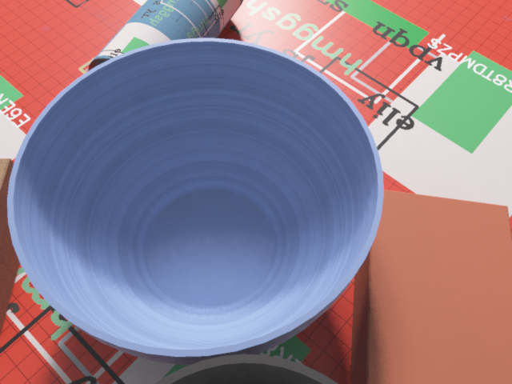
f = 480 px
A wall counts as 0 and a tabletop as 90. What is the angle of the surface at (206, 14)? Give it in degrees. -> around 34°
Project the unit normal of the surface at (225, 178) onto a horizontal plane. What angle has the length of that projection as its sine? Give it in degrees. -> around 41°
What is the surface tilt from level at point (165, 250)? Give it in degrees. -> around 0°
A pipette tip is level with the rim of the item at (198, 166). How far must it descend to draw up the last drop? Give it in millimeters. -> around 82 millimeters
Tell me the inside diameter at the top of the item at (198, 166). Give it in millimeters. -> around 157 millimeters
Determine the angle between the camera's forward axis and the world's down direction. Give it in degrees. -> around 31°
